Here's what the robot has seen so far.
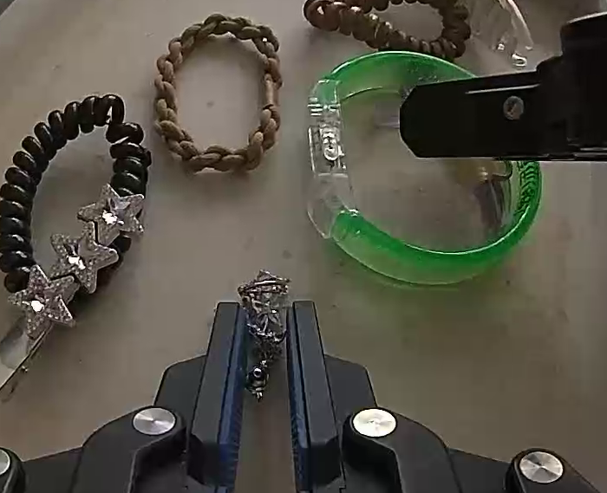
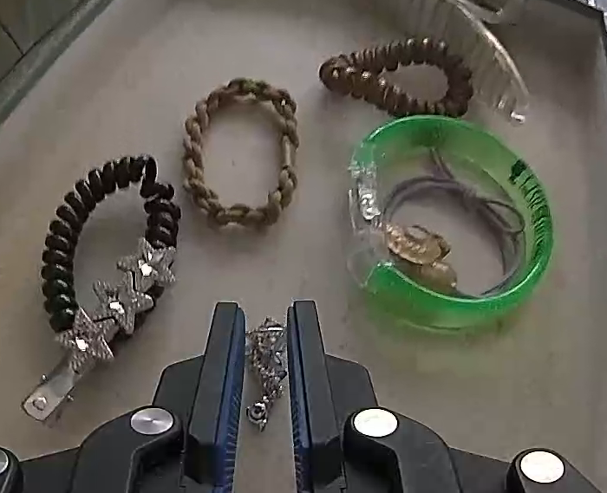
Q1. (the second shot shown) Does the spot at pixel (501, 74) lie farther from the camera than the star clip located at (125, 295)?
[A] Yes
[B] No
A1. [A] Yes

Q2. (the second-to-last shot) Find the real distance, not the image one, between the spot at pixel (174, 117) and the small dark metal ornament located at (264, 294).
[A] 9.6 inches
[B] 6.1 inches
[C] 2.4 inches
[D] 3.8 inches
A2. [C] 2.4 inches

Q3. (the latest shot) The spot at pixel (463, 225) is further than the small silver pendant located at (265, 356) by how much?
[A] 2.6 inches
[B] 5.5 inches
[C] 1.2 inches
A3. [C] 1.2 inches

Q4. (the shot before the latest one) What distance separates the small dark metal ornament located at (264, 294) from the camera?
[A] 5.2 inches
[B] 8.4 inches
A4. [A] 5.2 inches

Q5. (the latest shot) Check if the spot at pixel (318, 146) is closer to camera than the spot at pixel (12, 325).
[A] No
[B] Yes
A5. [A] No

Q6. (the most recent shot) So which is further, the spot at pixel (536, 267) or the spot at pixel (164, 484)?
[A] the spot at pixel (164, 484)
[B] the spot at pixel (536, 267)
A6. [B] the spot at pixel (536, 267)

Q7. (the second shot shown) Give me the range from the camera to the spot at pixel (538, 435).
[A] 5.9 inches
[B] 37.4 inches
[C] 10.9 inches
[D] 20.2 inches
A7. [A] 5.9 inches

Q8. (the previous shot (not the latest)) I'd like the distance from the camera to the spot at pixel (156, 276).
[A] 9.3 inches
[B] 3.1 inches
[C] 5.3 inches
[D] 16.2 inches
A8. [C] 5.3 inches

